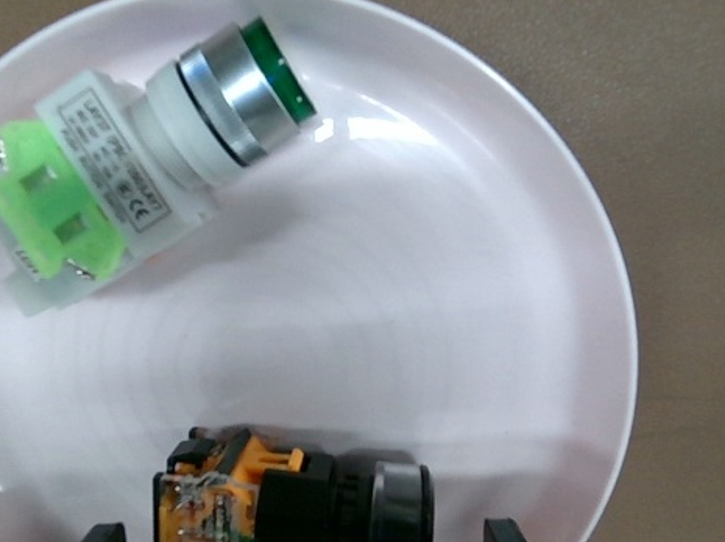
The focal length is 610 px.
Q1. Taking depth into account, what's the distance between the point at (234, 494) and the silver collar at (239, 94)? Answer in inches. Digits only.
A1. 3.6

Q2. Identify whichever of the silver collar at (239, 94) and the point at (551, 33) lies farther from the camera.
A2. point at (551, 33)

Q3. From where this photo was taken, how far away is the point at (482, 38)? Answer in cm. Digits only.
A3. 14.9

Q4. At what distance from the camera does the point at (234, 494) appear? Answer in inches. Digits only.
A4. 5.6

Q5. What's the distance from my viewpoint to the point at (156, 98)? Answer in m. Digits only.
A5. 0.127

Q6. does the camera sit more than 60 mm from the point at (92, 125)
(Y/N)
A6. Y

